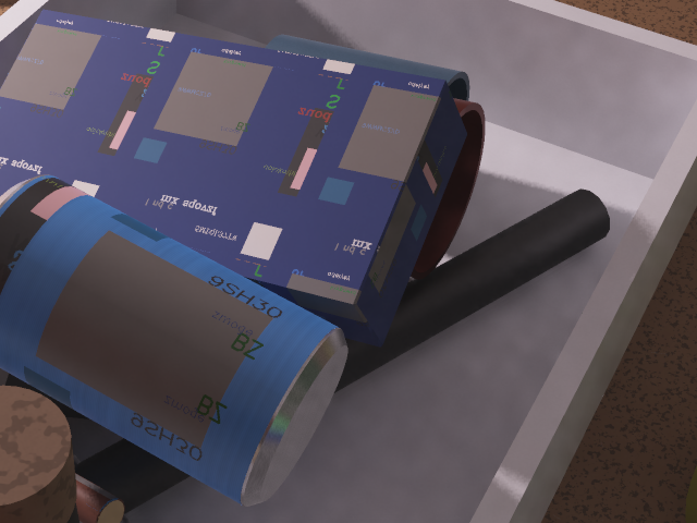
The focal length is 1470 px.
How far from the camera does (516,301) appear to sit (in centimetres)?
64.2

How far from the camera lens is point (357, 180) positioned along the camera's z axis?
1.688ft

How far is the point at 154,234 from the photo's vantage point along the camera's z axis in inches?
19.15

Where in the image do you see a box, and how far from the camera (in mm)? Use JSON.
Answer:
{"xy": [231, 156], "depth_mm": 535}

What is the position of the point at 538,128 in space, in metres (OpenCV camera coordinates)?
(0.093, -0.065, 0.719)

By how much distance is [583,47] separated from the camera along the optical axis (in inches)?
26.68

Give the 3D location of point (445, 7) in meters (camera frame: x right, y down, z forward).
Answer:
(0.046, -0.121, 0.698)

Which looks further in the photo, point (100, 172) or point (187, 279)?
point (100, 172)

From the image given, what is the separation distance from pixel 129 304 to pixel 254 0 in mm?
324

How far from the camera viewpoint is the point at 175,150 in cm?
54.3

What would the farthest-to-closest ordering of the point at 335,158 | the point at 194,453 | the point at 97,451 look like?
1. the point at 97,451
2. the point at 335,158
3. the point at 194,453

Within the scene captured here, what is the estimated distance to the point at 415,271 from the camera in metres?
0.587

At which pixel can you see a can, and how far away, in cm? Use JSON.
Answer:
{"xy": [145, 337], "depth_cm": 45.9}

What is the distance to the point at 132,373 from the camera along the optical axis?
1.509 feet

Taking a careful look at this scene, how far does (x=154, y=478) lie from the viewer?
0.538m

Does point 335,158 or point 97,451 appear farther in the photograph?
point 97,451

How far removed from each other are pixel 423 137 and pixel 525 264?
0.133 m

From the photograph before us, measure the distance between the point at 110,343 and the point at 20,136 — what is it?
14.1cm

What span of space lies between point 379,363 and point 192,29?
0.257 m
